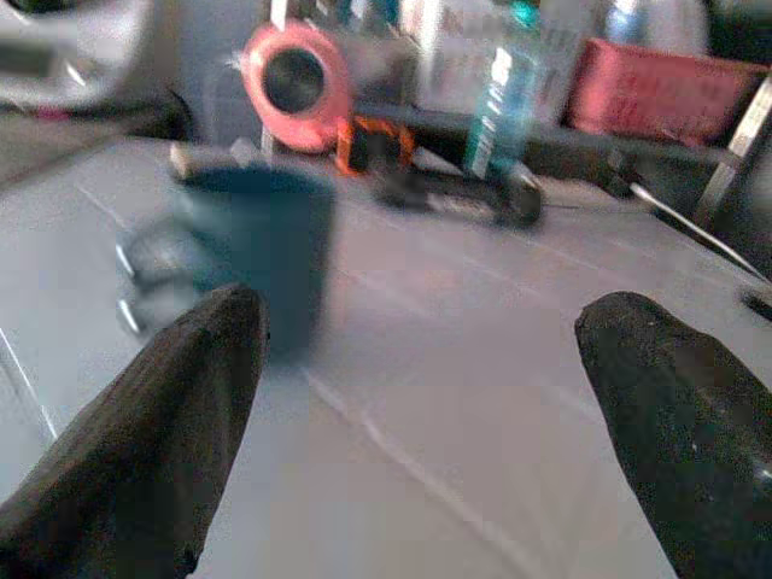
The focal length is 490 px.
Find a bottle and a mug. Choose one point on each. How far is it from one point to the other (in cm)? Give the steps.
Bottle: pixel (504, 109), depth ≈ 63.2 cm
Mug: pixel (232, 246), depth ≈ 22.0 cm
Gap in the image plane ≈ 31.0 cm
Depth gap = 63.2 − 22.0 = 41.2 cm
Distance = √(gap in the image plane² + depth gap²) = √(31.0² + 41.2²) = 51.6 cm
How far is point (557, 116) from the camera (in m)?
0.71
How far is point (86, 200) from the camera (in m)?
0.44
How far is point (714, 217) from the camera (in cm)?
82.0
